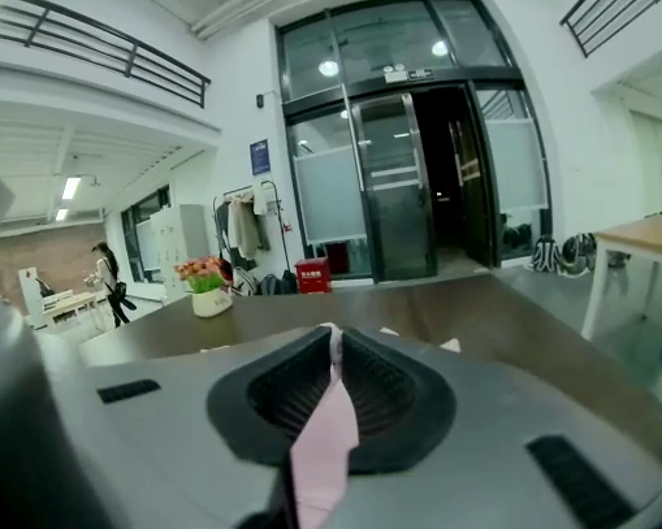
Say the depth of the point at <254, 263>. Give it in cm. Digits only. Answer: 264.4
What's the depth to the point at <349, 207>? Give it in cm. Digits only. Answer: 247.7
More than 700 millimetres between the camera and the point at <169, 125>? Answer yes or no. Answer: Yes
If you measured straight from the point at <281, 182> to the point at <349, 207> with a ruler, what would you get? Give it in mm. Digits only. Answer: 930
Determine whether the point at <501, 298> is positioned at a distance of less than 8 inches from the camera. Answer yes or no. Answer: No
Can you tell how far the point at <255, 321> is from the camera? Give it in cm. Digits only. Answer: 50.7
